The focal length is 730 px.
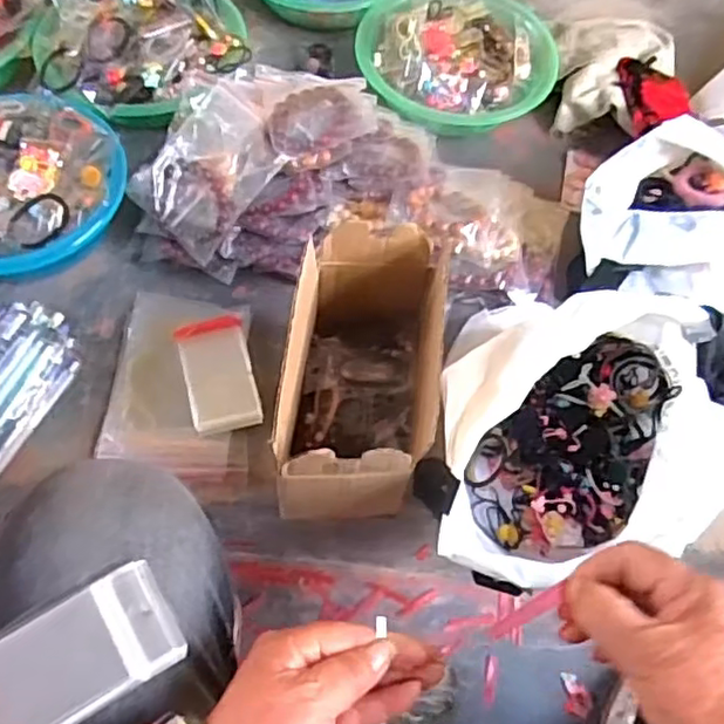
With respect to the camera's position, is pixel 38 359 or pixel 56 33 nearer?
pixel 38 359

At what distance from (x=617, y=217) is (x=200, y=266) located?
1.426ft

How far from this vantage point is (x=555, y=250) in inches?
32.18

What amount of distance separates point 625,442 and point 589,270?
185mm

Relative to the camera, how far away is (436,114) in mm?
857

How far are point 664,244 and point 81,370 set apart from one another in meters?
0.591

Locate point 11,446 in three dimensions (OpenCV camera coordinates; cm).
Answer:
(-31.9, 7.7, 66.7)

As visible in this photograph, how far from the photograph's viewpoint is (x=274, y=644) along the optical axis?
0.359m

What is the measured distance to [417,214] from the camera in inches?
28.98

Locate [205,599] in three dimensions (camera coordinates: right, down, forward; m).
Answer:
(-0.088, 0.134, 0.413)

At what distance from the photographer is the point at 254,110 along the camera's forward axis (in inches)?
29.83

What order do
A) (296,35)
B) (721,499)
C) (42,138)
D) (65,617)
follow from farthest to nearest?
(296,35) > (42,138) > (721,499) > (65,617)

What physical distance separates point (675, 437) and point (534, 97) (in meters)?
0.447

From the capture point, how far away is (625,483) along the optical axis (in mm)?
679

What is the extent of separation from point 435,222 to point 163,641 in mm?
499

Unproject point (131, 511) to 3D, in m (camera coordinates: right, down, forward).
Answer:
(-0.124, 0.081, 0.397)

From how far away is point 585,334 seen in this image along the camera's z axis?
1.902ft

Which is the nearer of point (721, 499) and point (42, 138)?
point (721, 499)

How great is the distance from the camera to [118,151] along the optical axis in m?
0.755

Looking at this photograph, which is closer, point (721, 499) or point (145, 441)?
point (721, 499)

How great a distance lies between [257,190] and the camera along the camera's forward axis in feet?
2.425

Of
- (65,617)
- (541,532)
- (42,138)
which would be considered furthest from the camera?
(42,138)

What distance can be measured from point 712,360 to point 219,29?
0.657 metres
